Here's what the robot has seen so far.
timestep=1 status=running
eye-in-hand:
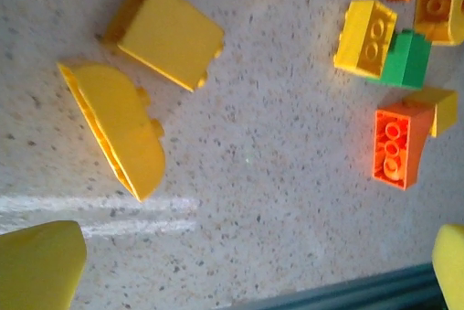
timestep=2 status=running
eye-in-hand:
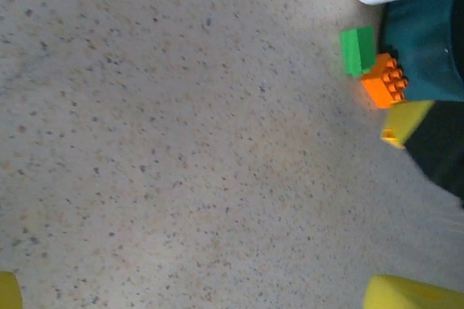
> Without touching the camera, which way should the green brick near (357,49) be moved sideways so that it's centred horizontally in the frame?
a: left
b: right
a
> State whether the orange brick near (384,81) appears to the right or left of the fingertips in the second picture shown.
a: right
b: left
a
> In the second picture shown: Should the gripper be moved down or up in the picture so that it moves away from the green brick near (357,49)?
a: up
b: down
b
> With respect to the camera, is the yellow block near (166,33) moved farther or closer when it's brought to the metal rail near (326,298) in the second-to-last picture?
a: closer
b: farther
b
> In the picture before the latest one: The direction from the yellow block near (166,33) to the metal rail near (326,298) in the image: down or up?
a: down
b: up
a
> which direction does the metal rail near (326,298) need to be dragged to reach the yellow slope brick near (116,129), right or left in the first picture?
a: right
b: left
b
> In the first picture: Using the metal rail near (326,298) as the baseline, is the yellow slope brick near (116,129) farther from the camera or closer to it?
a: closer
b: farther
a
